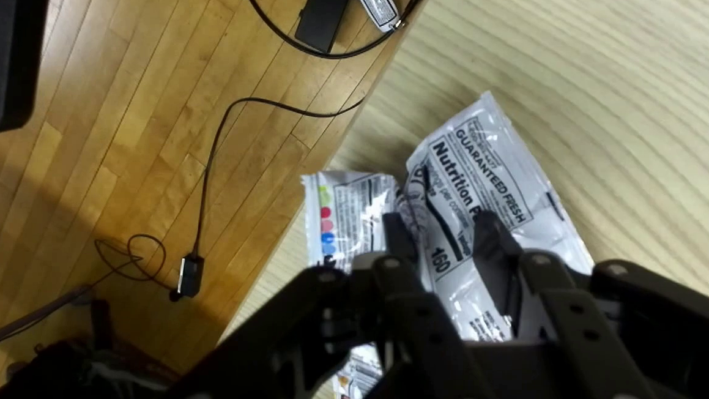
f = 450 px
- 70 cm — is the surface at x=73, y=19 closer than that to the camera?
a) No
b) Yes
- a
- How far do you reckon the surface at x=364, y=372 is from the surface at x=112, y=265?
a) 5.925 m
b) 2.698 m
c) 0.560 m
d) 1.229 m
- d
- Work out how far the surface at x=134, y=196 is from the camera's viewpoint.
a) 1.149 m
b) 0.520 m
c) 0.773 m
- a
